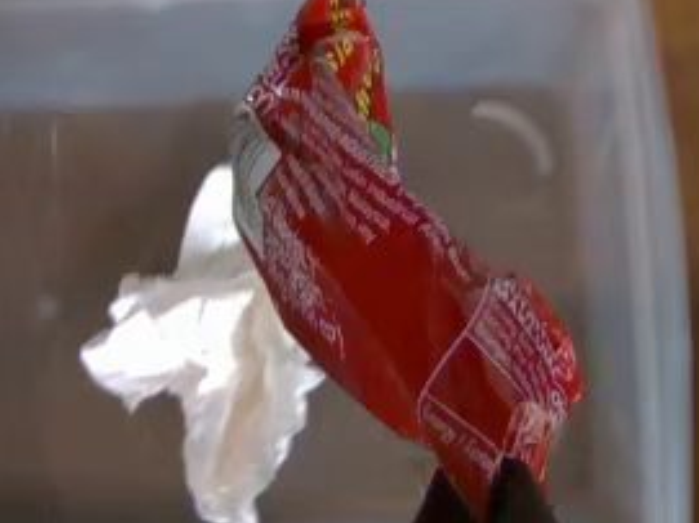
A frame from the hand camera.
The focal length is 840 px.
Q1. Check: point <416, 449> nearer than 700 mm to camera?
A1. Yes

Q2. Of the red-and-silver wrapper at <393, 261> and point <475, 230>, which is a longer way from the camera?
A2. point <475, 230>

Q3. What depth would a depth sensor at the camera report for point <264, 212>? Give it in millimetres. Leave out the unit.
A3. 105

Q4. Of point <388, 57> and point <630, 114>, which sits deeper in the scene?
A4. point <388, 57>

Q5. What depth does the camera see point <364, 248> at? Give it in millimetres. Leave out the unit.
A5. 97

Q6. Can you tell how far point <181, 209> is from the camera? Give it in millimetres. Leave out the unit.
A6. 345

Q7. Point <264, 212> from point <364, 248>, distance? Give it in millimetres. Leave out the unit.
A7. 15

